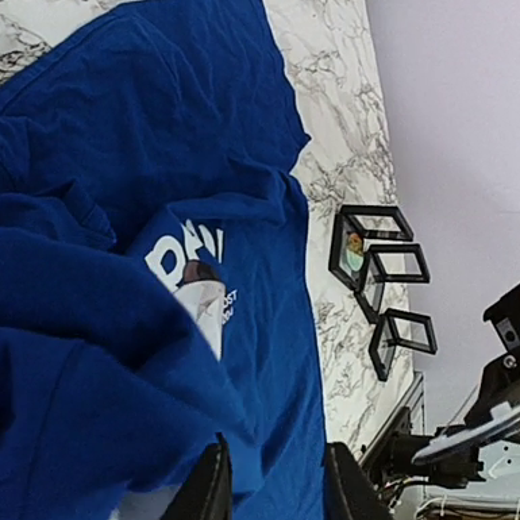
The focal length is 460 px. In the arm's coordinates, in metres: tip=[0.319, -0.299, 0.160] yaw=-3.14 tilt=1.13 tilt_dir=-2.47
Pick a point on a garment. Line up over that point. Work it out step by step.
Garment: pixel (29, 377)
Where the gripper would land: (81, 410)
Error right in the image ≈ -0.014 m
Error up in the image ≈ 0.011 m
Image right, in the arm's axes = (cos(yaw), sin(yaw)) = (cos(-3.14), sin(-3.14)) = (-1.000, -0.002)
Image up, in the arm's axes = (-sin(yaw), cos(yaw)) = (0.002, -1.000)
Move = error right * image right + error up * image up = -0.014 * (-1.000, -0.002) + 0.011 * (0.002, -1.000) = (0.014, -0.011) m
Target = tip + move = (0.319, -0.299) + (0.014, -0.011) = (0.333, -0.310) m
Distance to move = sqrt(0.014^2 + (-0.011)^2) = 0.018 m
Lined up already (within 0.02 m)? 0.018 < 0.02, so yes
